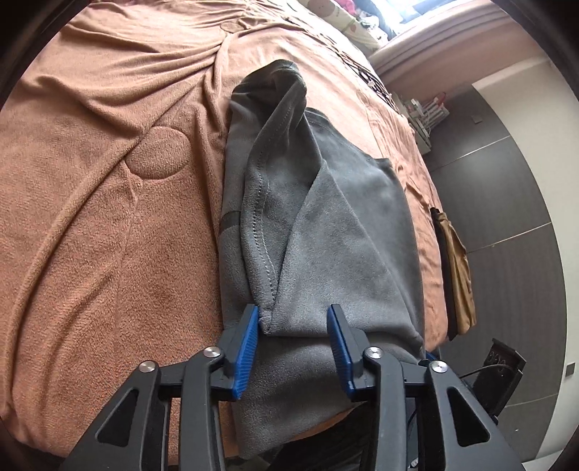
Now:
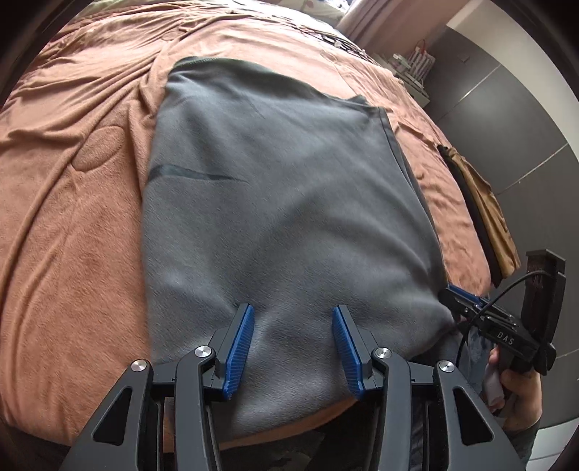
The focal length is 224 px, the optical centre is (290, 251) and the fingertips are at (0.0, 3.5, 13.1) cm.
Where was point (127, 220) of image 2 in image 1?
[200, 257]
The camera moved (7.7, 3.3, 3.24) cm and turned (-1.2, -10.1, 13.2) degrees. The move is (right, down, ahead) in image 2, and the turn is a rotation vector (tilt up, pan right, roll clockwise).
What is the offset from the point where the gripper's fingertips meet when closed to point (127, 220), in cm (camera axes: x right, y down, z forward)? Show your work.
Match in image 1: (200, 257)
Lens distortion: too large to triangulate
Depth by eye ≈ 12.1 cm
Right of the camera ≈ -11.0 cm
Down from the camera ≈ -2.1 cm
From the fingertips = (right, down, depth) - fingertips = (-11.0, -2.1, 12.1) - (0.0, 3.5, 13.1) = (-11.0, -5.6, -1.0) cm
Is that point where the fingertips would close? no
